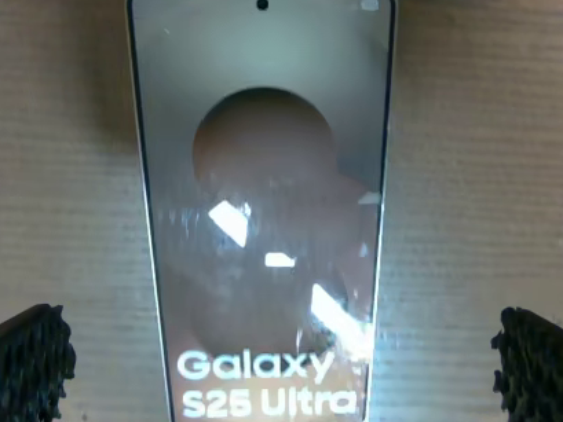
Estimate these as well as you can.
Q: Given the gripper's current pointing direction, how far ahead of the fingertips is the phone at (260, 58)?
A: 6.0 cm
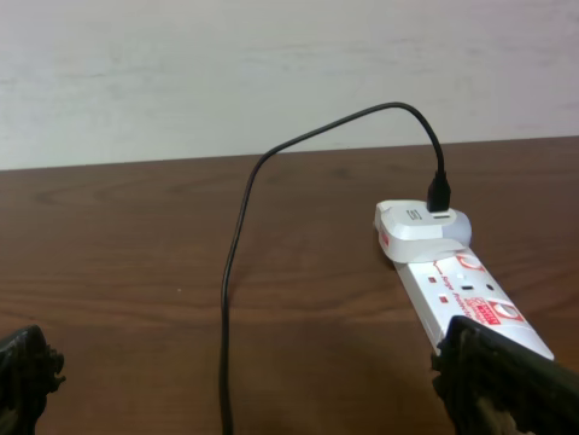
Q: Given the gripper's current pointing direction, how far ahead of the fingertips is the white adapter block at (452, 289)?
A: 17.4 cm
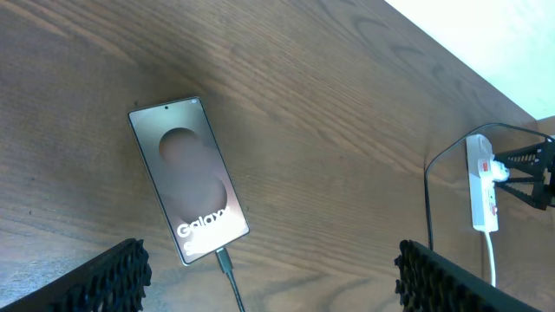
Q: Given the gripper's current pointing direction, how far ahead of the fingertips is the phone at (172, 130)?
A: 20.0 cm
